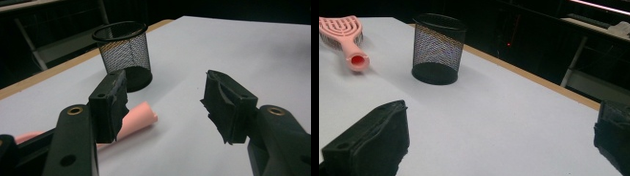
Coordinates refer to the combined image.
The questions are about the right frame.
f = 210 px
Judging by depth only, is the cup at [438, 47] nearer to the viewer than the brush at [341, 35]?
Yes

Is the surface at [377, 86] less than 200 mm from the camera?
No

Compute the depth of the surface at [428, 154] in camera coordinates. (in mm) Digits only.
220

